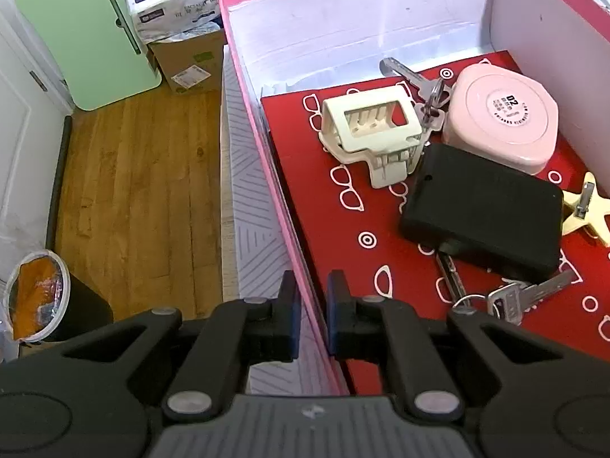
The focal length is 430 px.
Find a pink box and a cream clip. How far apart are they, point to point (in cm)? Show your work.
Pink box: at (587, 32), depth ≈ 20.8 cm
Cream clip: at (373, 127), depth ≈ 24.9 cm
Offset across the image ≈ 14.4 cm
Depth offset = 24.9 - 20.8 = 4.1 cm
Straight-line distance = √(offset across the image² + depth offset²) = √(14.4² + 4.1²) = 15.0 cm
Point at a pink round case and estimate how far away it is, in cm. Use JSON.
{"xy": [502, 115], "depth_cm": 24.7}
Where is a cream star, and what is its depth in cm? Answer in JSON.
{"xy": [595, 208], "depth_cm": 21.9}
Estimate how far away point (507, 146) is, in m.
0.237
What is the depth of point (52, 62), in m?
1.284
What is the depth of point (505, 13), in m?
0.287
